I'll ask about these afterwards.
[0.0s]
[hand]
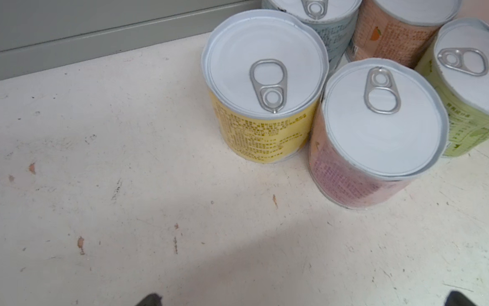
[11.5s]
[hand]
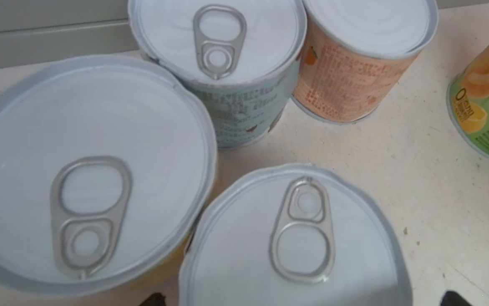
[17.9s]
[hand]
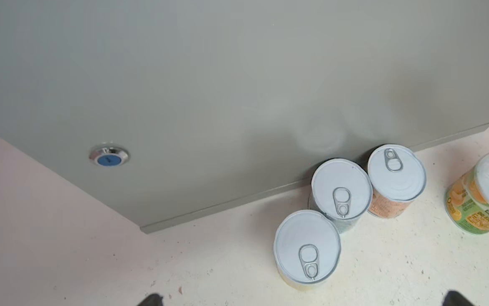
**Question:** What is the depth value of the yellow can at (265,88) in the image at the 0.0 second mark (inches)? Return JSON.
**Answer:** {"value_in": 6.3}

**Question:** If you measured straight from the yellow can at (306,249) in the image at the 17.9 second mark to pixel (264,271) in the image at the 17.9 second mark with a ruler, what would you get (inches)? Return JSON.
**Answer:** {"value_in": 3.1}

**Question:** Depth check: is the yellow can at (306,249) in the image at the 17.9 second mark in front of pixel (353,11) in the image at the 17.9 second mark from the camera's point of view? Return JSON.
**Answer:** {"value": false}

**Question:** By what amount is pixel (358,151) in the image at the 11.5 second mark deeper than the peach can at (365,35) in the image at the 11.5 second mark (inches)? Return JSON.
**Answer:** {"value_in": 1.7}

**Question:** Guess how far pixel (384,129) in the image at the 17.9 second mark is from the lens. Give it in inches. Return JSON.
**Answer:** {"value_in": 12.5}

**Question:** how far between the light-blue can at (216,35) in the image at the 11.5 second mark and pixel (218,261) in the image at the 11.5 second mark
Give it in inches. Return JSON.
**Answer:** {"value_in": 3.3}

